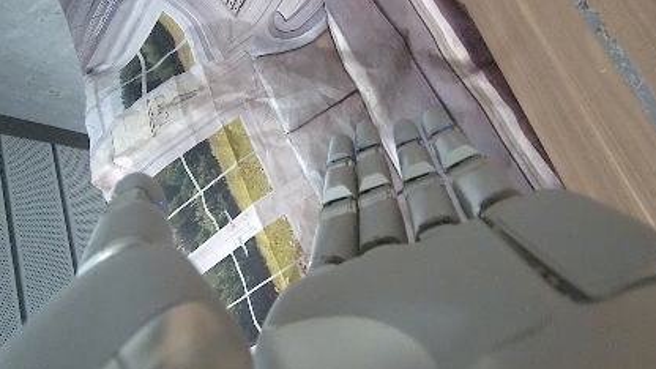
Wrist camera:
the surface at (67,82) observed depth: 1346 mm
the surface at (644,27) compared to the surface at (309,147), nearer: the surface at (644,27)
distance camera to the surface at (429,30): 600 mm
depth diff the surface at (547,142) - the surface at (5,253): -745 mm
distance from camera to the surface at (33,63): 1224 mm
